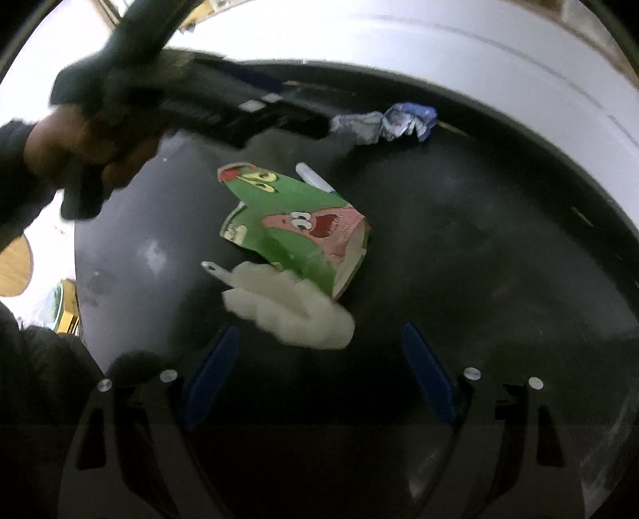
[request] How far does the camera sit from pixel (x=219, y=199) in mm? A rough figure will do. Leave out the unit.
[reply] 247
[request] Please tell me the depth of pixel (x=385, y=321) as seen from the camera. [mm] A rough figure will do. Leave out the unit.
[reply] 165
[request] In this picture, how far from the camera is pixel (x=442, y=342) in mm? A rough figure will do. Leave out the unit.
[reply] 150
